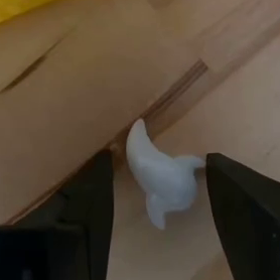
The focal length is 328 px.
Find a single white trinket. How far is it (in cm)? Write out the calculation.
Location: (158, 177)
Edge pixels: (127, 159), (193, 201)
Size in pixels = √((193 − 127)² + (201 − 159)²) = 78 px
Actual size ≈ 2.6 cm
Distance from the camera = focal length × actual size ÷ size in pixels = 328 × 2.6 ÷ 78 = 10.9 cm
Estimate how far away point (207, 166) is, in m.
0.100
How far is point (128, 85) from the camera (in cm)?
11.1
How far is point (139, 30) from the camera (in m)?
0.111
